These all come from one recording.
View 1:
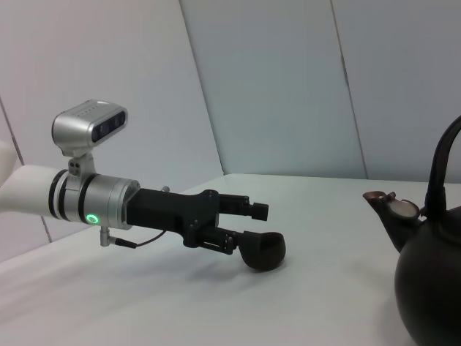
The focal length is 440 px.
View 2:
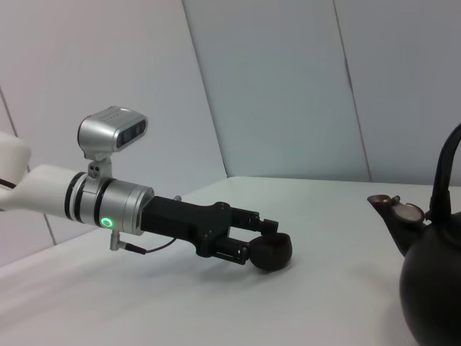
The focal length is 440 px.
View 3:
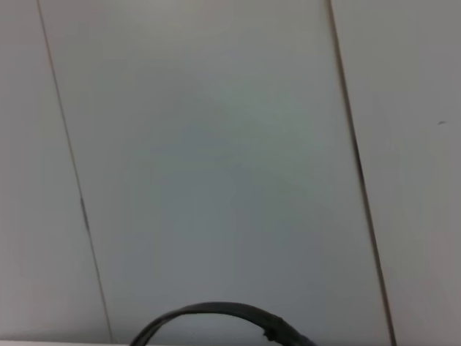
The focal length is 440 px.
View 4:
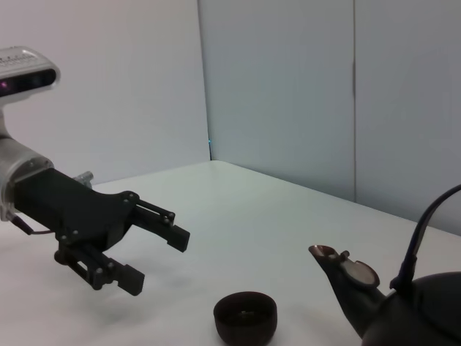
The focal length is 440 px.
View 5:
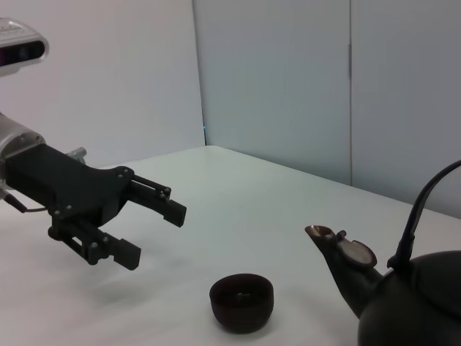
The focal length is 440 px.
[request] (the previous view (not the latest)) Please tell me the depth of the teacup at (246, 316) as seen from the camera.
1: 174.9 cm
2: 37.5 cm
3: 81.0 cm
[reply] 2
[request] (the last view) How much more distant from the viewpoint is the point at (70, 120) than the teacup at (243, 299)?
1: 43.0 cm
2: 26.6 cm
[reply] 1
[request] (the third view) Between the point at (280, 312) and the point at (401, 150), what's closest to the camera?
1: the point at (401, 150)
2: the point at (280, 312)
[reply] 1
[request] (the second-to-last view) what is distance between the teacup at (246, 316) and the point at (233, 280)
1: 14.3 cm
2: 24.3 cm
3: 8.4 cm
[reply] 3
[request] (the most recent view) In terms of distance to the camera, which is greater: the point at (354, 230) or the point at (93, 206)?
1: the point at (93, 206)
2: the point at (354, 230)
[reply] 2
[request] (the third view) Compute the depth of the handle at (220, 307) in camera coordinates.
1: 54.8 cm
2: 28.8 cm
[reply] 1
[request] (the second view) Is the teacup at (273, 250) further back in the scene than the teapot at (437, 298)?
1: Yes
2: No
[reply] 1
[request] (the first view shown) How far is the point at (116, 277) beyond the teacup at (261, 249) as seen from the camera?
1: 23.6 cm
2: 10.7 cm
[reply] 2
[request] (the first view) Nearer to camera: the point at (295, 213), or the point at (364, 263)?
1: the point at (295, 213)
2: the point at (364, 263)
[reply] 2
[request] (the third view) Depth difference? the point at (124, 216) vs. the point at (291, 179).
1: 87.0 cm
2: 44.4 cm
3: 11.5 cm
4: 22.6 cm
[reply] 3
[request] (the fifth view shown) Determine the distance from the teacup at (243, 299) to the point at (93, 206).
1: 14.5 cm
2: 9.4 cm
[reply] 1
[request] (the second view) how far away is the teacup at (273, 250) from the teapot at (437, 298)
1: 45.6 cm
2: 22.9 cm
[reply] 2
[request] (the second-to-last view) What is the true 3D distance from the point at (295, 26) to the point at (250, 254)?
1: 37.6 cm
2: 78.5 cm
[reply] 1
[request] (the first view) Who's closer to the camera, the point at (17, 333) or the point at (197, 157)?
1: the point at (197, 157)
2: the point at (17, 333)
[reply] 2
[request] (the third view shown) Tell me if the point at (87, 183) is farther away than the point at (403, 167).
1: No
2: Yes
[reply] 2
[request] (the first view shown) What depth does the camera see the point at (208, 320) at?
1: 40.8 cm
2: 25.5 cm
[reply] 1
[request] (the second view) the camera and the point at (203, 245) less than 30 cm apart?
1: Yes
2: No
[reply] 2
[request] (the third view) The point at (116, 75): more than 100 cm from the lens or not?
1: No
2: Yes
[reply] 1
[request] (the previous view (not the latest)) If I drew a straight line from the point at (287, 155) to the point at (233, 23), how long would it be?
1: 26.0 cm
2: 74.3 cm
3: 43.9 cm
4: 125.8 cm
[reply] 1
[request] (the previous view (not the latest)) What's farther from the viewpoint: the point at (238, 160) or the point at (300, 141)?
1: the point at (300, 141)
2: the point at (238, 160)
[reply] 2
